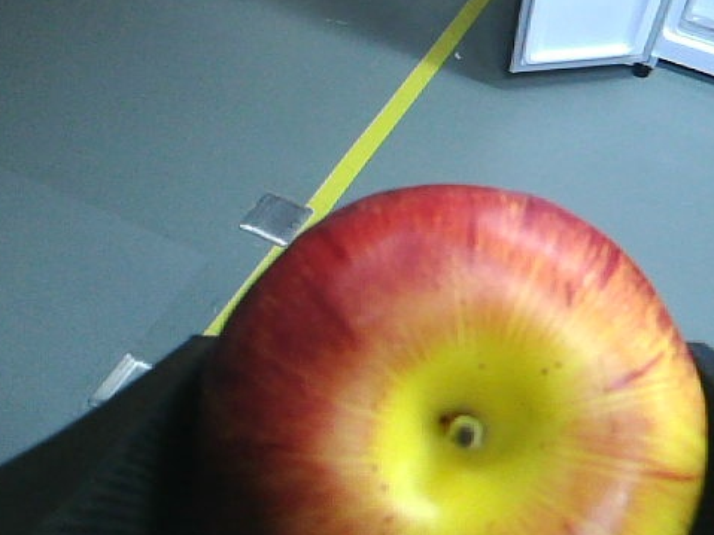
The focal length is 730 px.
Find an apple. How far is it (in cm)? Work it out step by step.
Location: (452, 395)
Edge pixels: (201, 387), (699, 387)
Apparent span = 699 - 201 = 498 px
Actual span: about 7.0 cm
Depth = focal length * actual span / apparent span = 730 * 7.0 / 498 = 10.3 cm
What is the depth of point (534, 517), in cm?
9.2
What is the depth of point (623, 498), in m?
0.094
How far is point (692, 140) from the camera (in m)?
1.851
